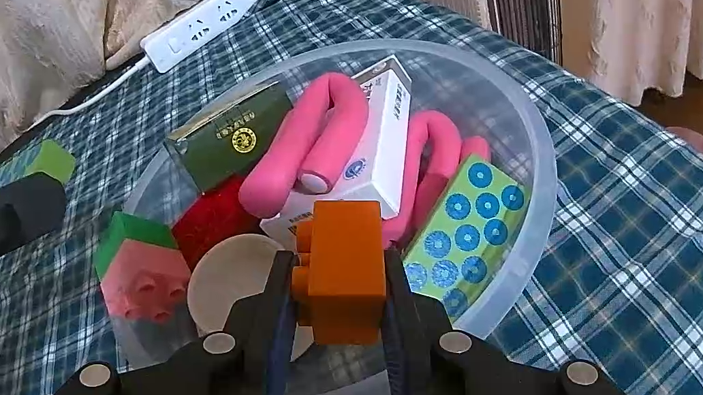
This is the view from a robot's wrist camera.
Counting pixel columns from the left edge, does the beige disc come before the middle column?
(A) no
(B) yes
(B) yes
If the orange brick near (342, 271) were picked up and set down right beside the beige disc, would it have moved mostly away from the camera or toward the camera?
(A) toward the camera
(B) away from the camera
(B) away from the camera
